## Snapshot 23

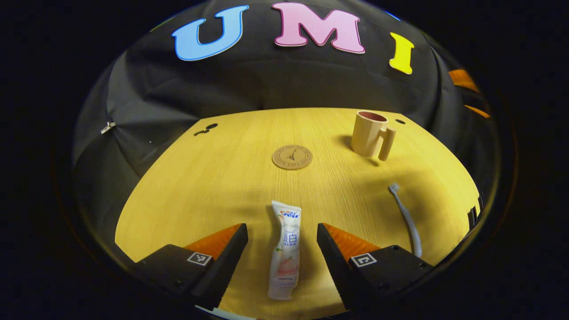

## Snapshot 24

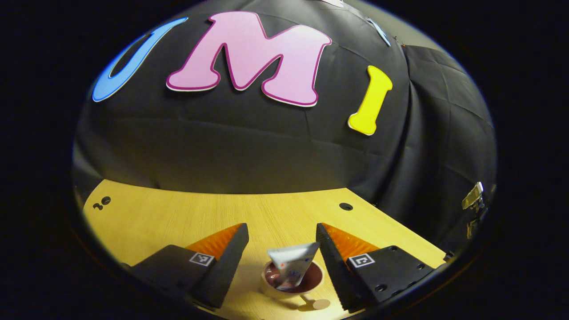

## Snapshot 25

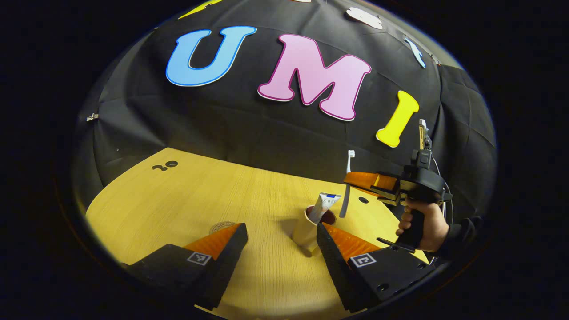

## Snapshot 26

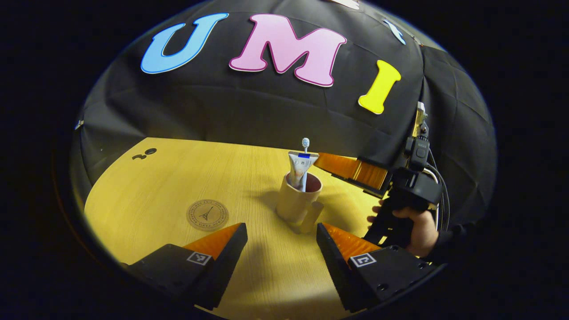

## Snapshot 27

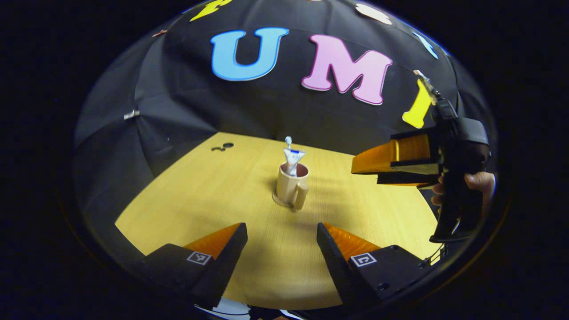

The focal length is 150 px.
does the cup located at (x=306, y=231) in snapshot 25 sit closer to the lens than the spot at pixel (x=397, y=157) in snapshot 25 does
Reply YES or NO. YES
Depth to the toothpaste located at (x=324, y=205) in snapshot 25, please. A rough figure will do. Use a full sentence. The toothpaste located at (x=324, y=205) in snapshot 25 is at a depth of 10 inches.
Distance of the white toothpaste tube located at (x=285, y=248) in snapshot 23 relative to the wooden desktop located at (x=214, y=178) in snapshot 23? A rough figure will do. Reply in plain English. Straight-line distance, the wooden desktop located at (x=214, y=178) in snapshot 23 to the white toothpaste tube located at (x=285, y=248) in snapshot 23: 9 inches.
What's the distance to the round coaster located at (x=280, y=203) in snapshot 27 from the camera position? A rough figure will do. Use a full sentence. The camera sees the round coaster located at (x=280, y=203) in snapshot 27 at a depth of 15 inches.
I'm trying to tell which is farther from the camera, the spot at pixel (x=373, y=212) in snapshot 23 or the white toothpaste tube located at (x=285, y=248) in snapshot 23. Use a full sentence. For the spot at pixel (x=373, y=212) in snapshot 23 versus the white toothpaste tube located at (x=285, y=248) in snapshot 23, the deeper object is the spot at pixel (x=373, y=212) in snapshot 23.
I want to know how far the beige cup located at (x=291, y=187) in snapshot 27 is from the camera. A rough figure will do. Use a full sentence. In camera coordinates, the beige cup located at (x=291, y=187) in snapshot 27 has a depth of 14 inches.
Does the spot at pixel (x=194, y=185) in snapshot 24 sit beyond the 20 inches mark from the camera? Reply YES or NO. NO
